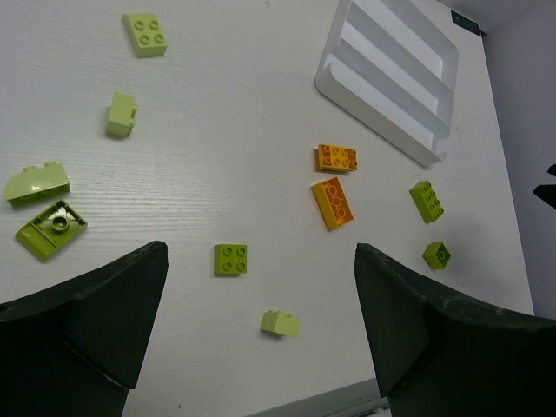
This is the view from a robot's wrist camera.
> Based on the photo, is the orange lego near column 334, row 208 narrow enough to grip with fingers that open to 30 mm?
no
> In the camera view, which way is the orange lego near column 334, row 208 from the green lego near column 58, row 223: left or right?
right
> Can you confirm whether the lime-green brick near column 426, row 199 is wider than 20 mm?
yes
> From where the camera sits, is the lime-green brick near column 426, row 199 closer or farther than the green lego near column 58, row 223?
farther
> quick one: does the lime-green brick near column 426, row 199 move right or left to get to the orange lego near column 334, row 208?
left
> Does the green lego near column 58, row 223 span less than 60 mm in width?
yes
